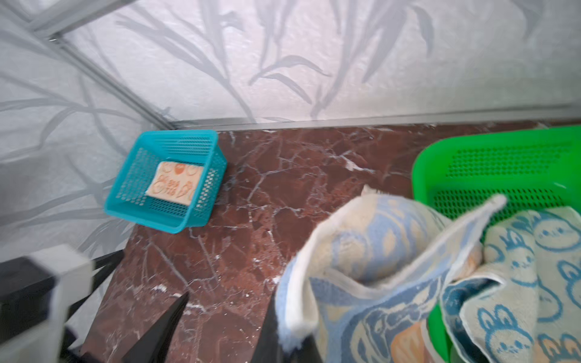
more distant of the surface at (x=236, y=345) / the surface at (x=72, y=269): The surface at (x=236, y=345).
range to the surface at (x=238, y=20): 0.393 m.
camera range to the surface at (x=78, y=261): 0.136 m.
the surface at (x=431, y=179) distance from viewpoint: 0.378 m.
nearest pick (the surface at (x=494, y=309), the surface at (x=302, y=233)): The surface at (x=494, y=309).
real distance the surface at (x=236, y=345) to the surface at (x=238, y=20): 0.614 m.
